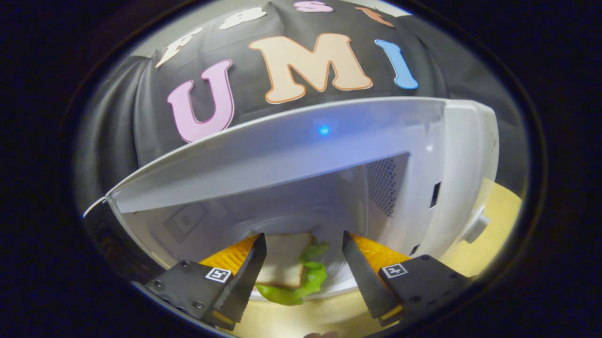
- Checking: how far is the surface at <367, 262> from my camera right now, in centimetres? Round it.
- approx. 8 cm
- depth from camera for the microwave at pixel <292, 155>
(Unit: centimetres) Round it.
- approx. 6 cm
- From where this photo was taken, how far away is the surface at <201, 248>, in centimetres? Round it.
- approx. 18 cm
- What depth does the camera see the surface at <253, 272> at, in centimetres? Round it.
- approx. 9 cm
